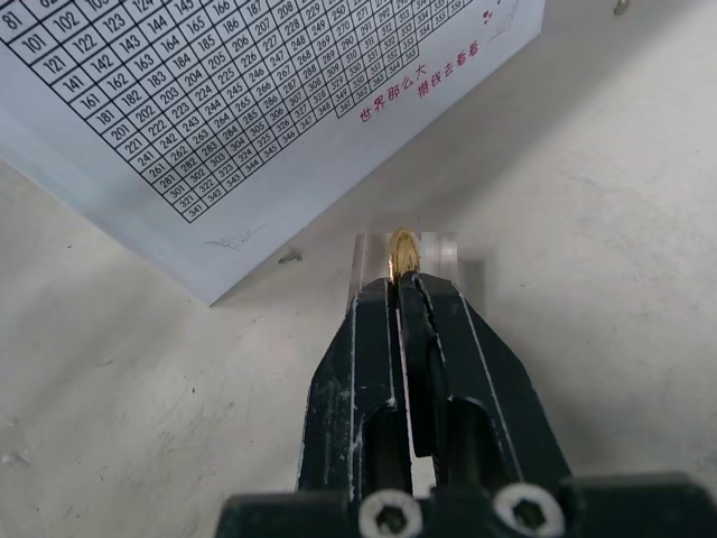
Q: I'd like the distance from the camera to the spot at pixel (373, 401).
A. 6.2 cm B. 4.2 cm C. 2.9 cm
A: A
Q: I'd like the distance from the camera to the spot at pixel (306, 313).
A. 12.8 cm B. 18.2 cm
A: A
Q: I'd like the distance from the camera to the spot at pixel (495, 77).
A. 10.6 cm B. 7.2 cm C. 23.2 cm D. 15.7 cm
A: D
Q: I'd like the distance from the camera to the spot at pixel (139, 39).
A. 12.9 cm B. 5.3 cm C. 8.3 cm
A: C
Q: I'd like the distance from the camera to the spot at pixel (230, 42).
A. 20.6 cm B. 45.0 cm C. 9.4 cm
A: C
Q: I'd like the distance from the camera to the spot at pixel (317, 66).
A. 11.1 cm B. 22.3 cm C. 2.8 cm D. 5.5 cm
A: A
